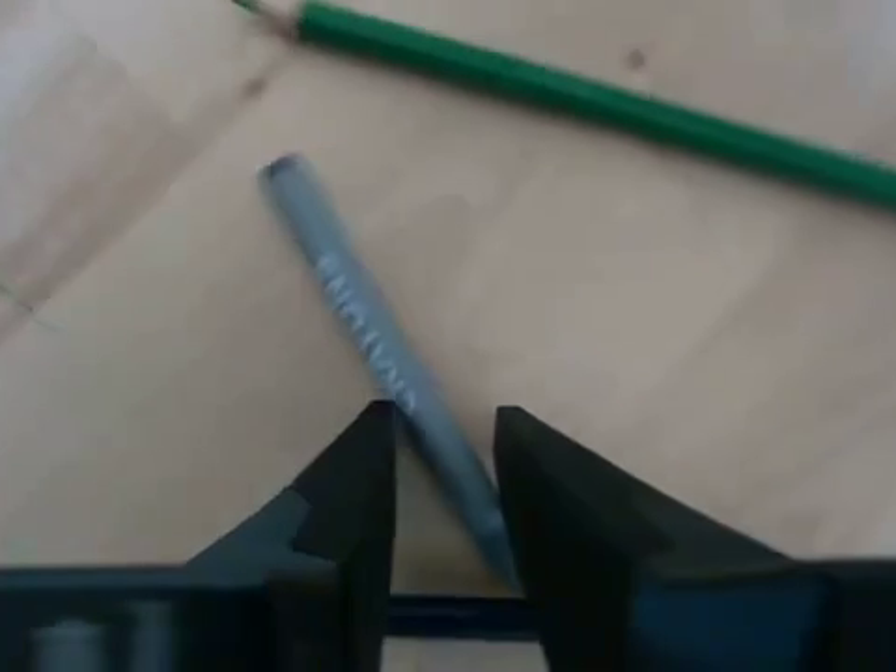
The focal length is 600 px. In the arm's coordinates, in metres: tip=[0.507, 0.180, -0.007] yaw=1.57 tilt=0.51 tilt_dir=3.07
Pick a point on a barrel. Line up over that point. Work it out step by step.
Barrel: pixel (424, 434)
Going straight down, the gripper lands at: (451, 437)
Gap right in the image ≈ -0.006 m
Gap up in the image ≈ 0.001 m
Image right, in the arm's axes = (cos(yaw), sin(yaw)) = (cos(1.57), sin(1.57)) = (0.001, 1.000)
Image up, in the arm's axes = (-sin(yaw), cos(yaw)) = (-1.000, 0.001)
Move = gap right * image right + gap up * image up = -0.006 * (0.001, 1.000) + 0.001 * (-1.000, 0.001) = (-0.001, -0.006) m
Goal = tip + move = (0.507, 0.180) + (-0.001, -0.006) = (0.506, 0.174) m
Length of the move = sqrt((-0.001)^2 + (-0.006)^2) = 0.006 m
Lined up to begin with (within 0.02 m)? 0.006 < 0.02, so yes
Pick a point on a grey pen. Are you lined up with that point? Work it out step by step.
Grey pen: pixel (342, 280)
Going straight down, the gripper lands at: (451, 437)
Gap right in the image ≈ -0.019 m
Gap up in the image ≈ 0.025 m
Image right, in the arm's axes = (cos(yaw), sin(yaw)) = (cos(1.57), sin(1.57)) = (0.001, 1.000)
Image up, in the arm's axes = (-sin(yaw), cos(yaw)) = (-1.000, 0.001)
Move = gap right * image right + gap up * image up = -0.019 * (0.001, 1.000) + 0.025 * (-1.000, 0.001) = (-0.025, -0.019) m
Goal = tip + move = (0.507, 0.180) + (-0.025, -0.019) = (0.482, 0.161) m
Length of the move = sqrt((-0.025)^2 + (-0.019)^2) = 0.031 m
Lined up (within 0.02 m)? 0.031 >= 0.02, so no
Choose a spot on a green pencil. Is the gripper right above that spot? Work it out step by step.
Green pencil: pixel (639, 116)
Going straight down, the gripper lands at: (451, 437)
Gap right in the image ≈ 0.031 m
Gap up in the image ≈ 0.055 m
Image right, in the arm's axes = (cos(yaw), sin(yaw)) = (cos(1.57), sin(1.57)) = (0.001, 1.000)
Image up, in the arm's axes = (-sin(yaw), cos(yaw)) = (-1.000, 0.001)
Move = gap right * image right + gap up * image up = 0.031 * (0.001, 1.000) + 0.055 * (-1.000, 0.001) = (-0.055, 0.031) m
Goal = tip + move = (0.507, 0.180) + (-0.055, 0.031) = (0.452, 0.211) m
Length of the move = sqrt((-0.055)^2 + 0.031^2) = 0.063 m
Lined up (within 0.02 m)? 0.063 >= 0.02, so no
